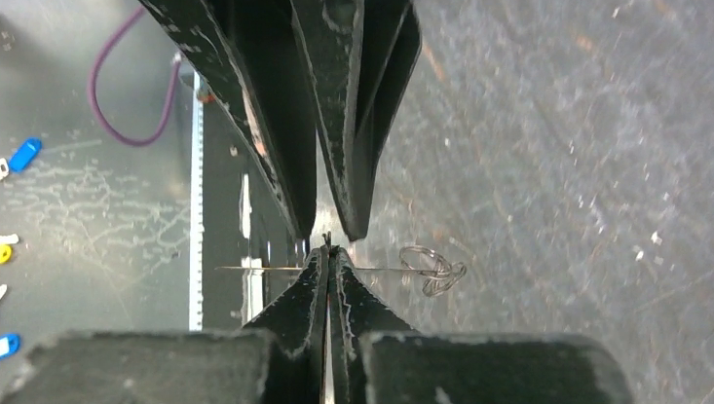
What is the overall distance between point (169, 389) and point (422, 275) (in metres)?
0.417

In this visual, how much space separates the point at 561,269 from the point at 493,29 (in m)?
0.285

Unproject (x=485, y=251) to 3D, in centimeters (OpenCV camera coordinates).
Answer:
(13.1, 5.1, 43.8)

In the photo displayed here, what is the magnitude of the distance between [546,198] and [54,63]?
24.56 inches

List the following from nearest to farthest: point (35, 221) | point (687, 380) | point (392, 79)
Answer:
point (392, 79) → point (687, 380) → point (35, 221)

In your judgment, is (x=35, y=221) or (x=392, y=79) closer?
(x=392, y=79)

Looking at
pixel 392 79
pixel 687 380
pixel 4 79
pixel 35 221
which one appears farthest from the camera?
pixel 4 79

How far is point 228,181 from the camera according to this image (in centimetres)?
46.9

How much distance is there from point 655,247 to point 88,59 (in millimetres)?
690

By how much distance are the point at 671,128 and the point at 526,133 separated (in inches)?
5.89

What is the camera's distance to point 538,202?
44.9 cm

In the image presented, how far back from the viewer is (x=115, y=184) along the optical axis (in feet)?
1.561

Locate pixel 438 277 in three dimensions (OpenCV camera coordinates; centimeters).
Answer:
(8.3, 7.7, 43.2)

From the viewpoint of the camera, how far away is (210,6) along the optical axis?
0.106 m

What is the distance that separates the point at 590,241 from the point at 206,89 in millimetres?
454

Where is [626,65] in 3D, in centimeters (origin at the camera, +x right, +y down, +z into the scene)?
(30.1, -15.2, 48.7)

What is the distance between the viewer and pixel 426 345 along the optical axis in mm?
33

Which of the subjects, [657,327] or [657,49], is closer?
[657,327]

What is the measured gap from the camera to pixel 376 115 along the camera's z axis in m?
0.153

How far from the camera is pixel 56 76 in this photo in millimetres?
521

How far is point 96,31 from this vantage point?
537mm

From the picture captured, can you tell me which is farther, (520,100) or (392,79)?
(520,100)

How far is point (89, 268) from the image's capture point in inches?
17.70
